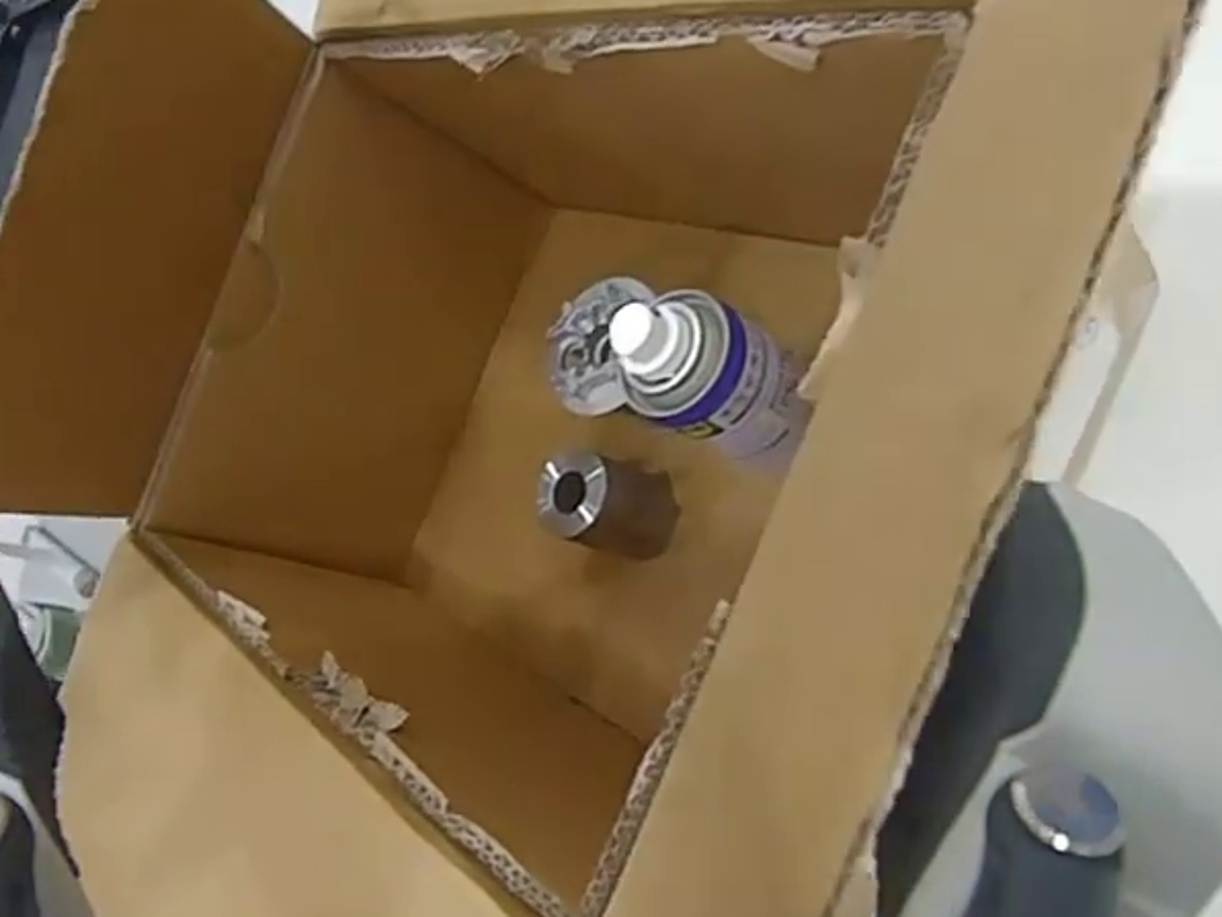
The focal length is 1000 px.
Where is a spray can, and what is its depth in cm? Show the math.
Location: (710, 374)
Opposite edges: (678, 431), (737, 312)
Size in pixels = √((737 − 678)² + (431 − 312)²) = 133 px
Actual size ≈ 4.4 cm
Distance = focal length × actual size ÷ size in pixels = 1000 × 4.4 ÷ 133 = 33.1 cm
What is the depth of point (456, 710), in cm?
36.2
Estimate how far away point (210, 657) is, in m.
0.360
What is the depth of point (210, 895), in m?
0.316
